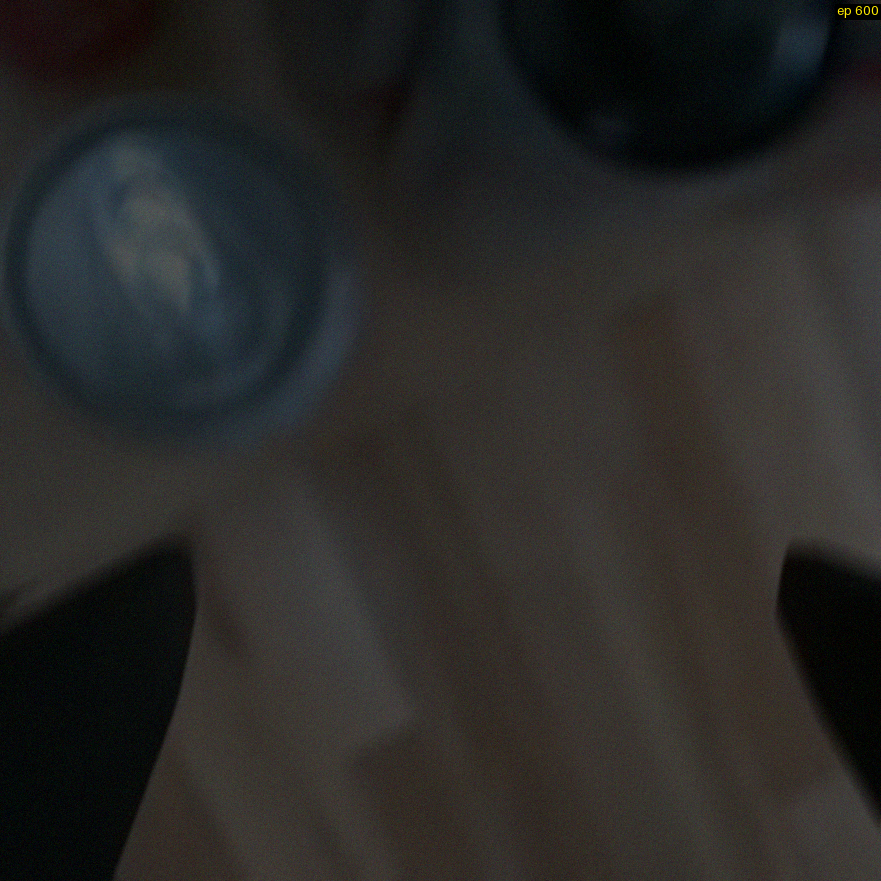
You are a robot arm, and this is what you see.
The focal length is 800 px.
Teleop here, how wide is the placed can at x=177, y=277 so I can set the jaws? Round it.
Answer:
6 cm
